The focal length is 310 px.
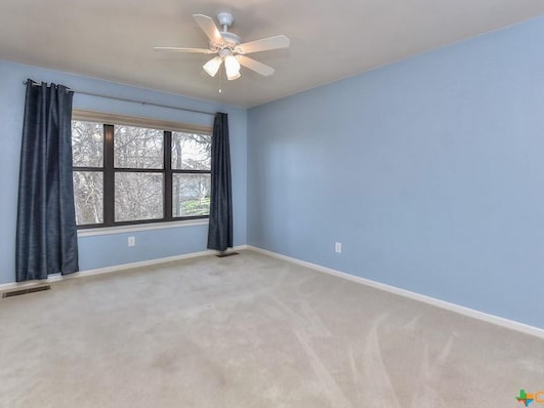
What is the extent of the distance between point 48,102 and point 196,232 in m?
2.40

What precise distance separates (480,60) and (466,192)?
1.10 m

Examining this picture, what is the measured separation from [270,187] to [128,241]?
214 centimetres

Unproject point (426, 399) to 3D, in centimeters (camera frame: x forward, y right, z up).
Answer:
(163, 82, -103)

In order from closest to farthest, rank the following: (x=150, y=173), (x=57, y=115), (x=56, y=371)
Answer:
(x=56, y=371), (x=57, y=115), (x=150, y=173)

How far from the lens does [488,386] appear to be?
68.2 inches

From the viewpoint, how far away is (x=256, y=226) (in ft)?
16.7

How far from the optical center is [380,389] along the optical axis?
1.71 metres

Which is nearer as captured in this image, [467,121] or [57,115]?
[467,121]

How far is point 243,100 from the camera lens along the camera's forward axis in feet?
15.4

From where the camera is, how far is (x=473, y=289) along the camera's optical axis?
8.71ft

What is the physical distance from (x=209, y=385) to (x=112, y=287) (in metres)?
2.11

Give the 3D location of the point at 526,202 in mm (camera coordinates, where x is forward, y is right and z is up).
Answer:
(2348, 1957, 12)

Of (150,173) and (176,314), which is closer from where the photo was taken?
(176,314)

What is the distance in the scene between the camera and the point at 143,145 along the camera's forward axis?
4207 millimetres

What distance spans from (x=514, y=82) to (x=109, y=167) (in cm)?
427

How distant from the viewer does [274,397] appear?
65.3 inches

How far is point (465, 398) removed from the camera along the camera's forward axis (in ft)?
5.39

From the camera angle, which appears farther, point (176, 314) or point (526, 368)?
point (176, 314)

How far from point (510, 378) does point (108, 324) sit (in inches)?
110

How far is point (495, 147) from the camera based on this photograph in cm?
249

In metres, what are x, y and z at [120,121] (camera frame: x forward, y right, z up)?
(3.87, -1.90, 1.03)

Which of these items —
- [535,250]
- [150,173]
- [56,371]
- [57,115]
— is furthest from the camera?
[150,173]
